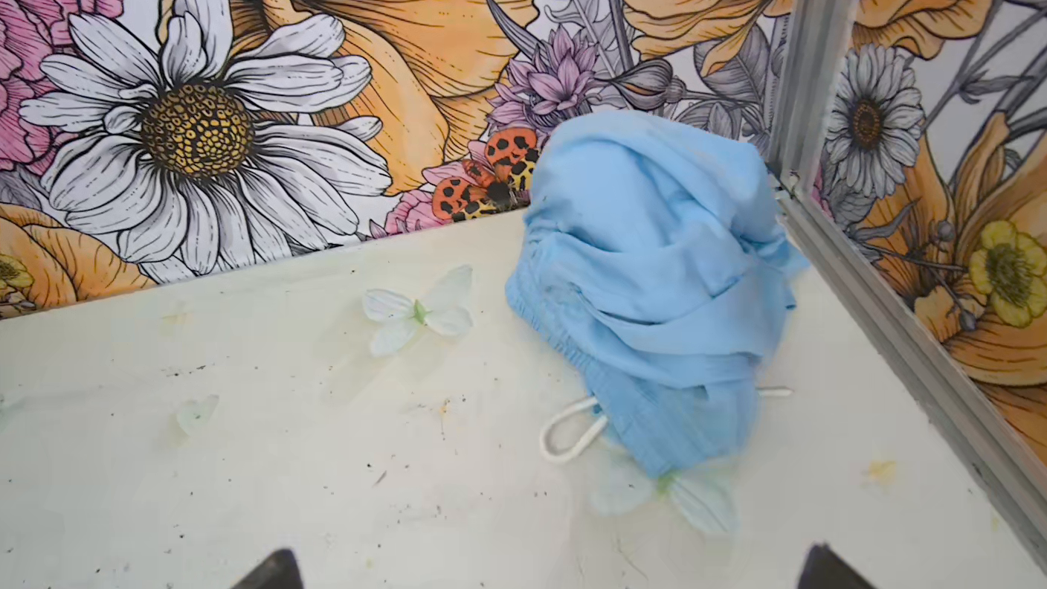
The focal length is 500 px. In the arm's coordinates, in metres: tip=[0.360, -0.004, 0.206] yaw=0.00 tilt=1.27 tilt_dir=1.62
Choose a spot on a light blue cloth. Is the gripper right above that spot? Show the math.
Light blue cloth: at (659, 259)
Where the gripper would land: below the picture
Offset right in the picture: about 0.052 m
Offset up in the picture: about 0.179 m
Picture right, in the arm's axes = (cos(yaw), sin(yaw)) = (cos(0.00), sin(0.00)) = (1.000, 0.000)
Picture up, in the arm's axes = (-sin(yaw), cos(yaw)) = (0.000, 1.000)
Move = offset right * picture right + offset up * picture up = 0.052 * (1.000, 0.000) + 0.179 * (0.000, 1.000) = (0.052, 0.179) m
Target = tip + move = (0.360, -0.004) + (0.052, 0.179) = (0.412, 0.175) m
Distance to move = sqrt(0.052^2 + 0.179^2) = 0.186 m
Lined up (within 0.02 m)? 0.186 >= 0.02, so no
